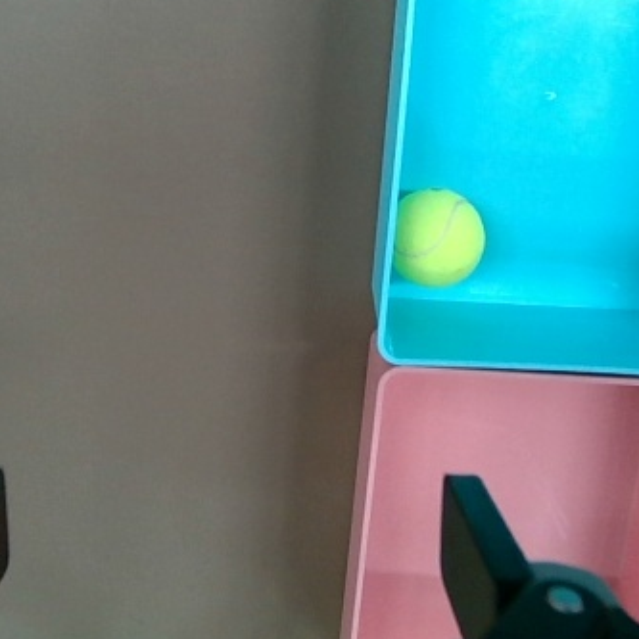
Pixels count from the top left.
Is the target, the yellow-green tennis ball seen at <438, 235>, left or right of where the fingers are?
Pretty sure it's right.

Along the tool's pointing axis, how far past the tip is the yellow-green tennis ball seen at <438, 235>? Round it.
Still 12 inches.

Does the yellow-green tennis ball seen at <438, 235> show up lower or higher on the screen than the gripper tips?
In the image, the yellow-green tennis ball seen at <438, 235> appears higher than the gripper tips.

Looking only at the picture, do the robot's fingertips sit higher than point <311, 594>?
Yes.

